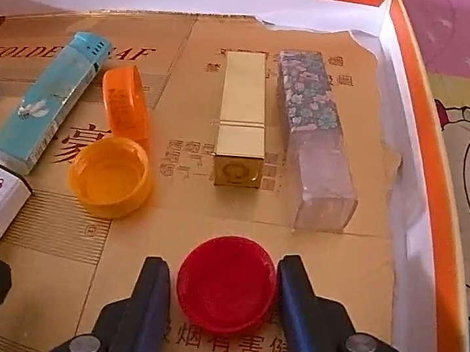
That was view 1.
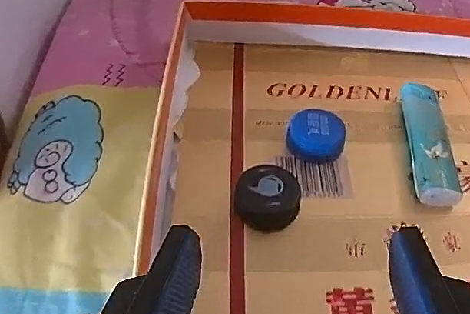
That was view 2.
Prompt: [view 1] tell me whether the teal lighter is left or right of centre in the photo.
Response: left

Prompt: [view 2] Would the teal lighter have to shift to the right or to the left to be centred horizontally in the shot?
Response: left

